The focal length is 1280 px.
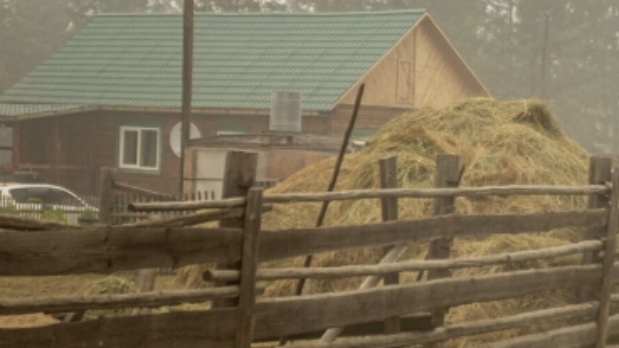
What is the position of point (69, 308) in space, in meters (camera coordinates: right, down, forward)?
(-1.15, 0.65, 6.25)

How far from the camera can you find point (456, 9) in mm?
73449

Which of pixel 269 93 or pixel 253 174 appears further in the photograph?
pixel 269 93

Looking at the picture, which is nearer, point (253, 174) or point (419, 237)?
point (253, 174)

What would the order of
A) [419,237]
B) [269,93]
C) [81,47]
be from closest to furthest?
[419,237]
[269,93]
[81,47]

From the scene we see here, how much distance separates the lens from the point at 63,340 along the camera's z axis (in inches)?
242

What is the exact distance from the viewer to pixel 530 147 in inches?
553

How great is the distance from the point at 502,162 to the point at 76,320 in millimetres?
7696

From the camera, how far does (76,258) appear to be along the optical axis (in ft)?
20.3

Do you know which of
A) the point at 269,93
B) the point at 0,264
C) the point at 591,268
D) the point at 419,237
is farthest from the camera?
the point at 269,93

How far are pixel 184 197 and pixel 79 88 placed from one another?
73.3 ft

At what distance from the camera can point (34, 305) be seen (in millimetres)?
6093

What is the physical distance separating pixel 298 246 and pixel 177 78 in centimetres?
3608

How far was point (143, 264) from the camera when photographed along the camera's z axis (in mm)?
6499

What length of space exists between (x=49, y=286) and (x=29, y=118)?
24060 millimetres

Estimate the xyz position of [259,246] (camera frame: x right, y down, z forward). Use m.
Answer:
(-0.27, 0.40, 7.11)

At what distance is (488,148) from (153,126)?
28.5m

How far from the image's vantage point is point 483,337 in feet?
34.9

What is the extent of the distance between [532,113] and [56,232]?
9.71 meters

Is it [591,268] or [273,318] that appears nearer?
[273,318]

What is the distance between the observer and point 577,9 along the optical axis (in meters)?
71.5

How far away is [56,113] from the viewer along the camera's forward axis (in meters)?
41.3

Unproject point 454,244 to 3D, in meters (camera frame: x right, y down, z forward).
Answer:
(1.33, 0.64, 11.59)
